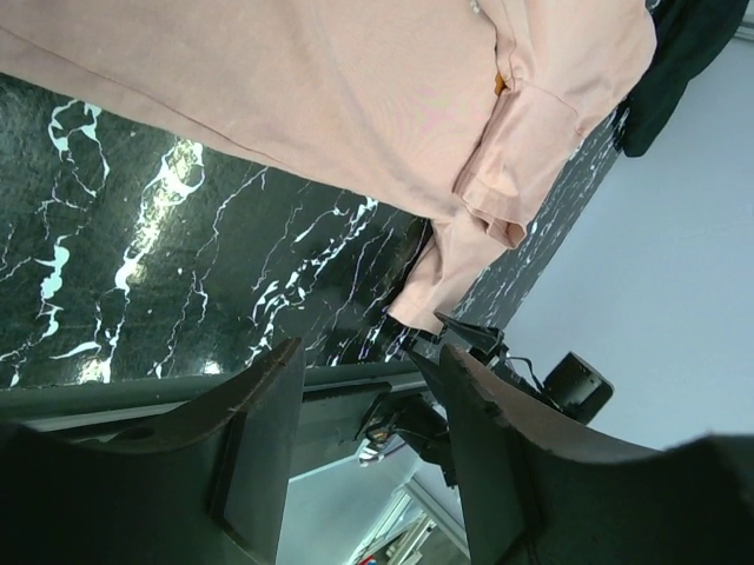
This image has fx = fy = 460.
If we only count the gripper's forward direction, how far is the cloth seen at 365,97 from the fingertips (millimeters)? 200
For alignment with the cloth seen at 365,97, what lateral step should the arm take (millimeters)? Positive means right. -8
